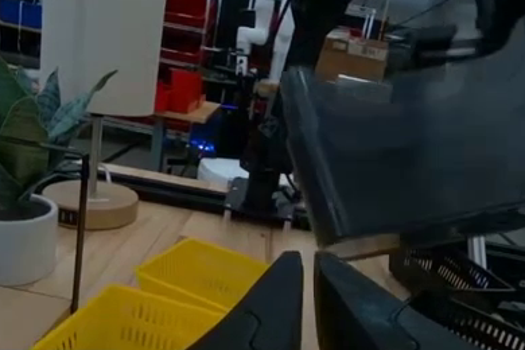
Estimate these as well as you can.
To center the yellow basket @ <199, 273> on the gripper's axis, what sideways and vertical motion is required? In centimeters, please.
10 centimeters to the left, 20 centimeters down

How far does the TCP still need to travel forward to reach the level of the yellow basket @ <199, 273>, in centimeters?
36 centimeters

